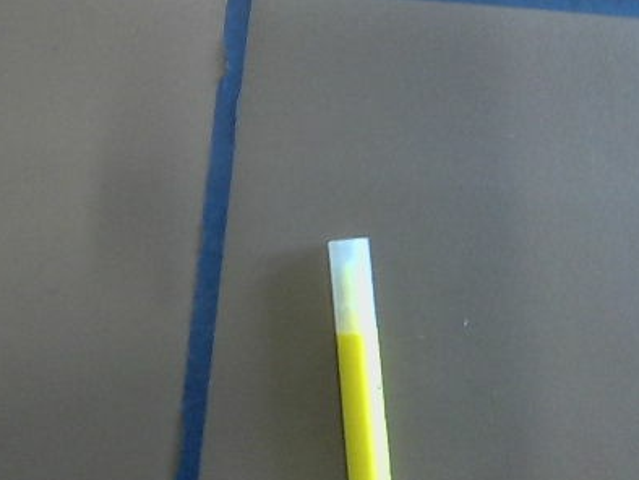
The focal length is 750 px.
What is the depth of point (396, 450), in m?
0.293
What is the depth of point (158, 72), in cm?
31.3
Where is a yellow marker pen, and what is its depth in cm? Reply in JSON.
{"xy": [368, 462], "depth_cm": 28.4}
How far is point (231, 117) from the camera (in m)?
0.310
